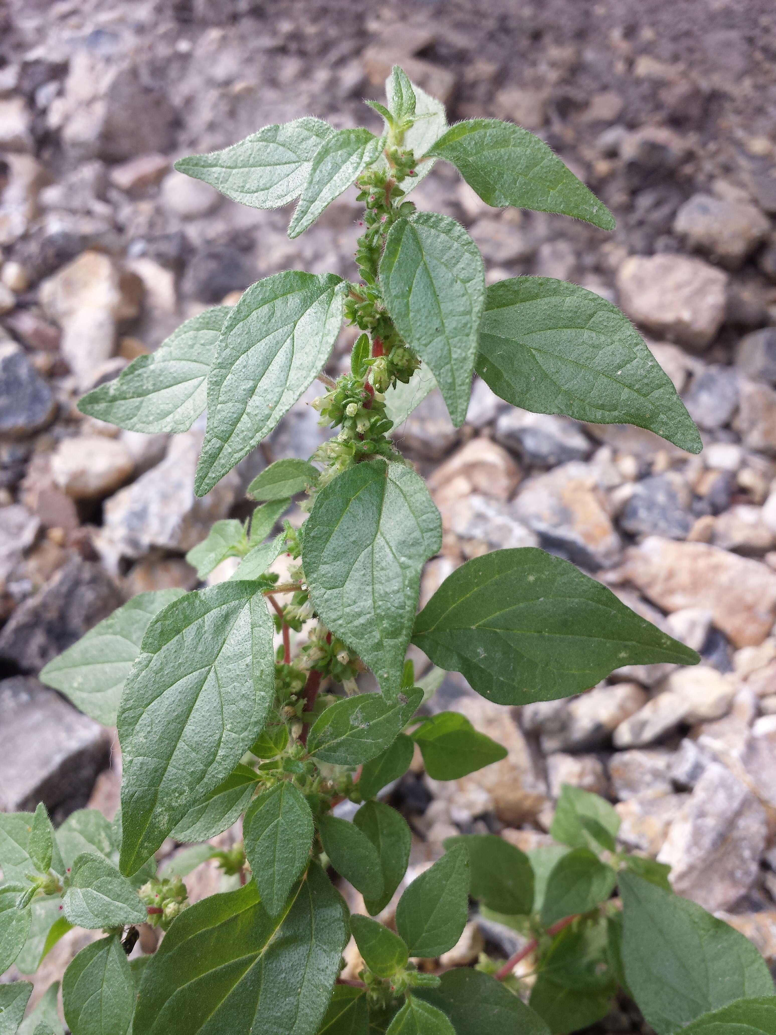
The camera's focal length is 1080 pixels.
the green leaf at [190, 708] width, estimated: 2.1 centimeters
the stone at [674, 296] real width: 3.5 centimeters
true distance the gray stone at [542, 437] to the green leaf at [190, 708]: 17.1 centimeters
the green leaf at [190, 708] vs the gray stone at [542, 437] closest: the green leaf
